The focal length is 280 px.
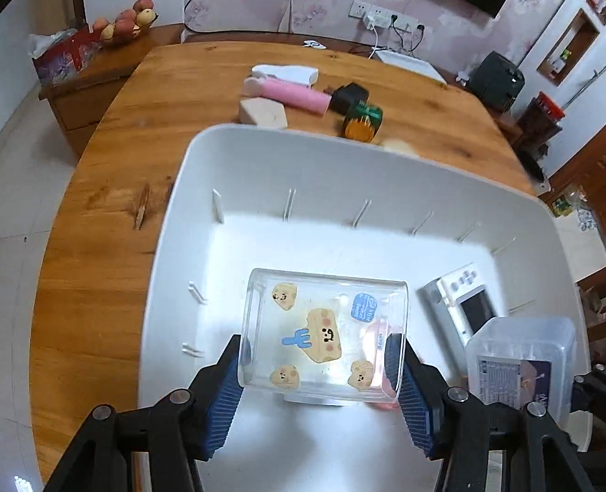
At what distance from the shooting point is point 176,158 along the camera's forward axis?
0.244m

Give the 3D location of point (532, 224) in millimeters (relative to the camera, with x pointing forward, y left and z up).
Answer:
(212, -226, 27)

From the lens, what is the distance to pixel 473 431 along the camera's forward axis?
5.0 centimetres

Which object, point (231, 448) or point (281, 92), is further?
point (281, 92)

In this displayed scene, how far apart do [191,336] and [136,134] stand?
23.1cm

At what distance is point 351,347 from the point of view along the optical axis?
0.289 feet

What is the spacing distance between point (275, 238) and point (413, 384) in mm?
164

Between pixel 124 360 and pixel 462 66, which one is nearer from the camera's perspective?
pixel 124 360

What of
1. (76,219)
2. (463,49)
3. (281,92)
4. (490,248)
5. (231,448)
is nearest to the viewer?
(231,448)

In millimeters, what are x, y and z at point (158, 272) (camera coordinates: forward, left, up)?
(111, 62, -11)

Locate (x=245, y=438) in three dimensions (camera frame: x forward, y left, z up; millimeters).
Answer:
(151, 39, -124)

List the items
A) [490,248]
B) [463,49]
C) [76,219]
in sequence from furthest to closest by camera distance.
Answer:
[463,49]
[490,248]
[76,219]

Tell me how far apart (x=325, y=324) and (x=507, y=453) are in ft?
0.242

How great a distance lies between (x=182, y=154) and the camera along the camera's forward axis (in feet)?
0.813

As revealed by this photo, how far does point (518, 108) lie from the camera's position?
4.025 ft

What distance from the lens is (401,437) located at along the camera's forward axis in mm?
165

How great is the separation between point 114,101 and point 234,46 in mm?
214

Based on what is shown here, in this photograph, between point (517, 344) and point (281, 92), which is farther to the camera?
point (281, 92)

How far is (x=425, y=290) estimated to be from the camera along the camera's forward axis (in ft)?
0.738

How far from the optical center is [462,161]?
33.1 cm

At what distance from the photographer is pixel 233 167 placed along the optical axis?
0.610ft

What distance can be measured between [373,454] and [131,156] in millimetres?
338

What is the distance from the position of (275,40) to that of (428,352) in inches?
50.42
